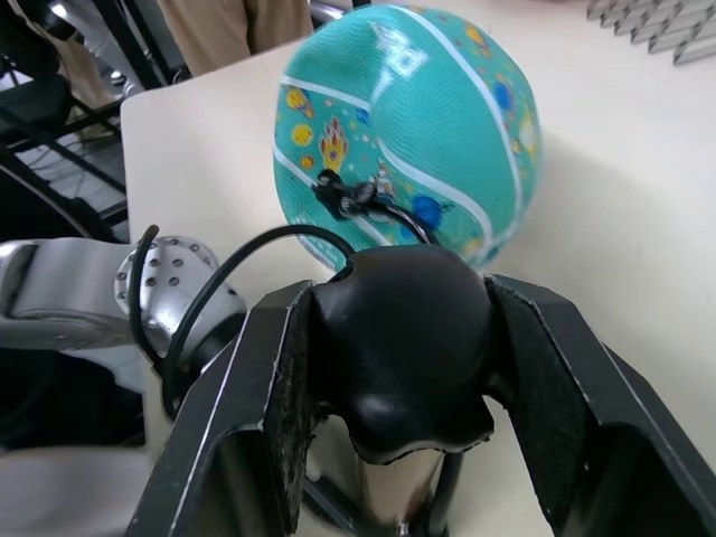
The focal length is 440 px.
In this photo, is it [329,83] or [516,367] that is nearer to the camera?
[516,367]

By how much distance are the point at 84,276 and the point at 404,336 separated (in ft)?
0.769

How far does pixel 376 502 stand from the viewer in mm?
166

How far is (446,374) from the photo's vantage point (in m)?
0.076

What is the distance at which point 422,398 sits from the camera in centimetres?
7.4

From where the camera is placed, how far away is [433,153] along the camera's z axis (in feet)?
0.712

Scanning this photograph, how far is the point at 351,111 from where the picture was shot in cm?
27.2

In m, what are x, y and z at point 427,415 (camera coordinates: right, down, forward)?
(0.012, 0.026, 0.074)

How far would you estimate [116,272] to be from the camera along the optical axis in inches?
9.80

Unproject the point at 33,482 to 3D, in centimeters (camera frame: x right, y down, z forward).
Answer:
(-26.3, 17.9, 34.9)

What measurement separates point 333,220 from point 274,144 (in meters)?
0.068

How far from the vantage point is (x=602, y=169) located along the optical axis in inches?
13.78

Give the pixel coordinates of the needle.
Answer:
[337, 196]

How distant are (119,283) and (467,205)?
7.61 inches

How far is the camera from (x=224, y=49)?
1.062 m

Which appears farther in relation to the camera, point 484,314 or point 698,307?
point 698,307

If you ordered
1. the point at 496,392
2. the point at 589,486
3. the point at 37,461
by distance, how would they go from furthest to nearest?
1. the point at 37,461
2. the point at 496,392
3. the point at 589,486

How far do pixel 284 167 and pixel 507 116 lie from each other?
0.139 m
